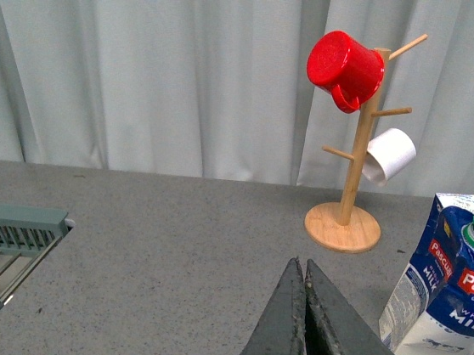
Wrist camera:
> How wide does the hand have to open to take the red cup at pixel (344, 68)? Roughly is fine.
Around 91 millimetres across.
> What distance is the red cup at pixel (344, 68) from the camera at? Roughly is fine.
The camera is 382 millimetres from the red cup at pixel (344, 68).
